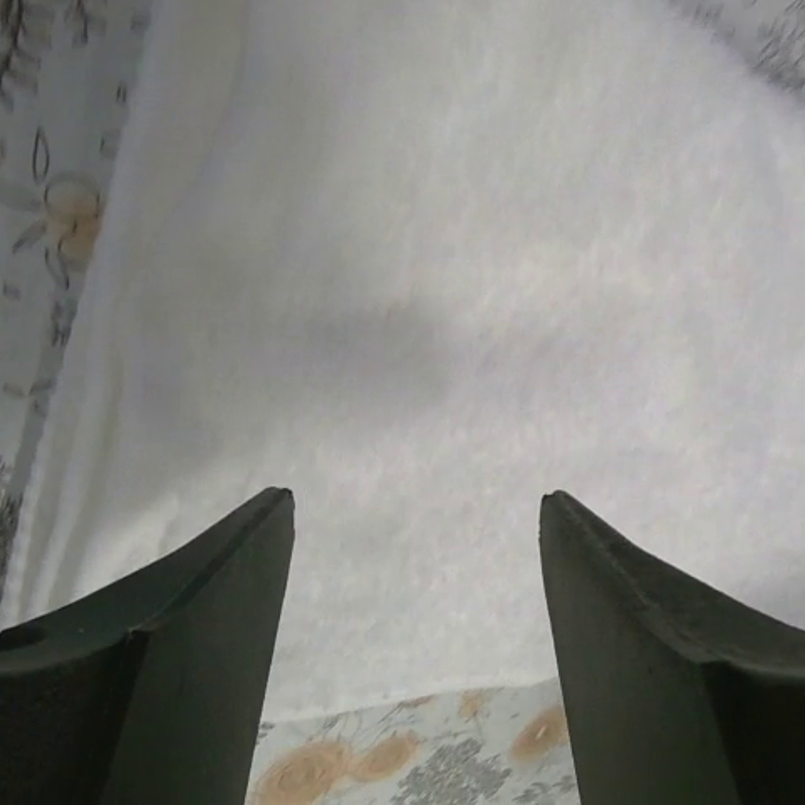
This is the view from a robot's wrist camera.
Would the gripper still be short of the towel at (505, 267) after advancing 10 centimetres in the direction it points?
no
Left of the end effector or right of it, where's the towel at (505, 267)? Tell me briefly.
In this image, the towel at (505, 267) sits on the gripper's right.
